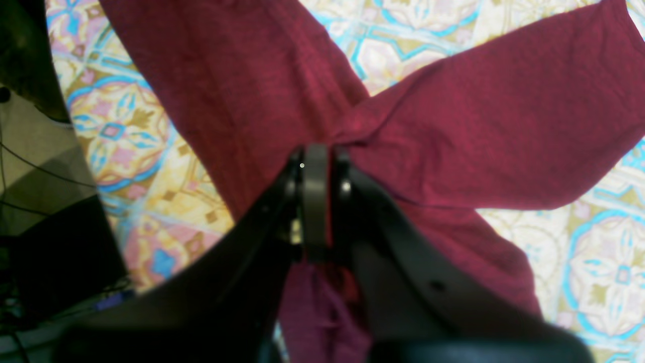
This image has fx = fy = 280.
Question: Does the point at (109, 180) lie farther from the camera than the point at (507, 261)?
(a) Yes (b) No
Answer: (a)

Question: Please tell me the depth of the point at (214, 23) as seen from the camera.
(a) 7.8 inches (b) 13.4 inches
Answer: (a)

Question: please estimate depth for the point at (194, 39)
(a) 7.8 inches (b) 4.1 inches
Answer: (a)

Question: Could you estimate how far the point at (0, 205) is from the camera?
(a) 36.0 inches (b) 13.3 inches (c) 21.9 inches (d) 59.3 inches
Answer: (a)

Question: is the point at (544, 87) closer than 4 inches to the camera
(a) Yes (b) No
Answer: (b)

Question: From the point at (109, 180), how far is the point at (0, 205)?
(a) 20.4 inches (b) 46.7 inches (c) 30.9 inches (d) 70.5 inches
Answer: (b)

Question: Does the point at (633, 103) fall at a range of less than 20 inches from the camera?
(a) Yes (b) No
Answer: (a)

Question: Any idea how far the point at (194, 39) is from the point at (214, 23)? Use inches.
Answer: 0.7 inches

